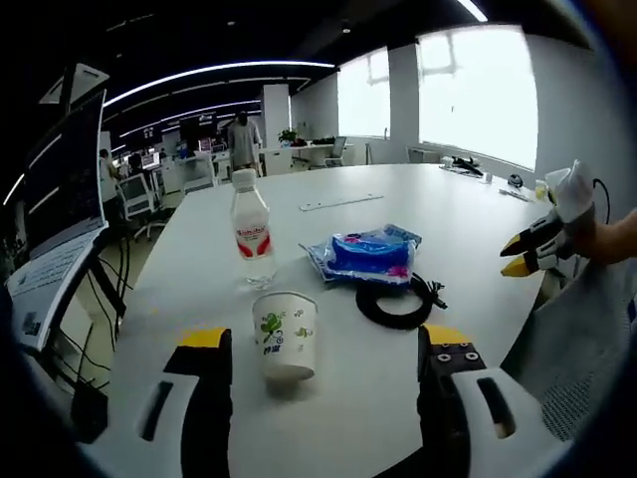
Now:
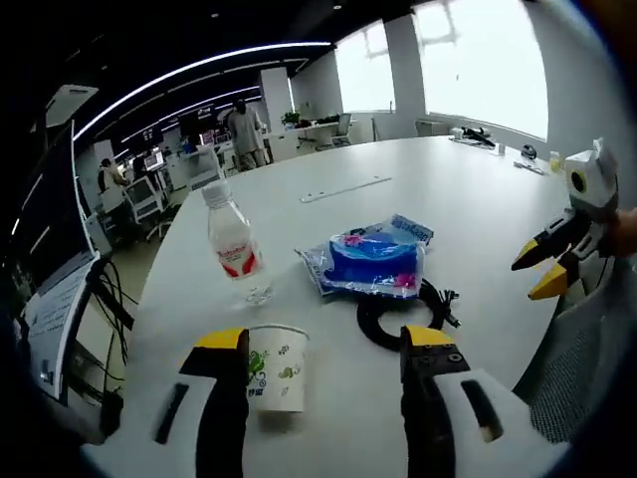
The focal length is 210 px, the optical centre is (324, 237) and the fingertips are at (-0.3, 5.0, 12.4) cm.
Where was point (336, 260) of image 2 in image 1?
[337, 253]
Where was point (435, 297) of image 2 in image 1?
[424, 287]
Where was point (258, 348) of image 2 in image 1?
[274, 310]
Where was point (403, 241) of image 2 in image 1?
[395, 242]
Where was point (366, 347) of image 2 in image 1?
[366, 325]
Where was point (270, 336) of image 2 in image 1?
[286, 300]
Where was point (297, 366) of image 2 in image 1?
[310, 329]
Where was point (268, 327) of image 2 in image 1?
[284, 294]
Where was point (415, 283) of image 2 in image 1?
[407, 273]
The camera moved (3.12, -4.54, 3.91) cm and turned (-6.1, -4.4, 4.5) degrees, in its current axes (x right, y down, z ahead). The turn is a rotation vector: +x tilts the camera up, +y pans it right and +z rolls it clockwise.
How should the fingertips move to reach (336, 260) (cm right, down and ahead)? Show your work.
Same point in image 1: (337, 253)
Lens distortion: small
Corrected for the turn = (337, 253) rotated by (6.1, 4.4, -4.5) degrees = (354, 229)
Shift in y = 229 - 260 = -31 px
Pixels from centre = 229 - 237 = -8 px
Depth = (focal length · move down - pixels from centre · move ahead) / shift = (210 · (-4.54) - (-8) · 3.91) / (-31) = (-953.4 - (-31.28)) / (-31) = -922.12 / (-31) = 29.7 cm
Right of the camera = (x - centre x) · depth / focal length = (336 - 324) · 29.7 / 210 = 1.7 cm
Down from the camera = (y - centre y) · depth / focal length = (260 - 237) · 29.7 / 210 = 3.3 cm
From the fingertips = (right, down, depth) - fingertips = (1.7, 3.3, 29.7) - (-0.3, 5.0, 12.4) = (2.0, -1.7, 17.3) cm
Between the fingers? no
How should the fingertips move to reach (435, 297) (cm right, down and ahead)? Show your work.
Same point in image 1: (424, 287)
Lens distortion: too large to triangulate
Estimated depth ≈ 23.6 cm
Right of the camera ≈ 14.2 cm
Down from the camera ≈ 7.7 cm
From the fingertips = (right, down, depth) - fingertips = (14.2, 7.7, 23.6) - (-0.3, 5.0, 12.4) = (14.5, 2.7, 11.2) cm
Between the fingers? no
